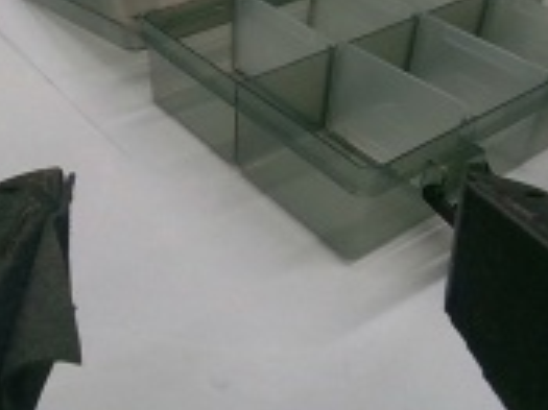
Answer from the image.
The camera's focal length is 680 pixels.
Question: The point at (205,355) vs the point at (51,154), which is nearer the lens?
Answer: the point at (205,355)

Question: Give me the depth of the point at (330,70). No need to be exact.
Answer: 268 mm

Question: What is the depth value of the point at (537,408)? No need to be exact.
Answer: 83 mm

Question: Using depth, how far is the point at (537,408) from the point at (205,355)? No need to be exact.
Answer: 132 mm

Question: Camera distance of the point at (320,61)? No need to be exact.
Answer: 263 mm

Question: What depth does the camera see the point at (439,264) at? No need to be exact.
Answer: 240 mm

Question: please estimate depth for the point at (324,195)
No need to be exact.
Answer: 235 mm

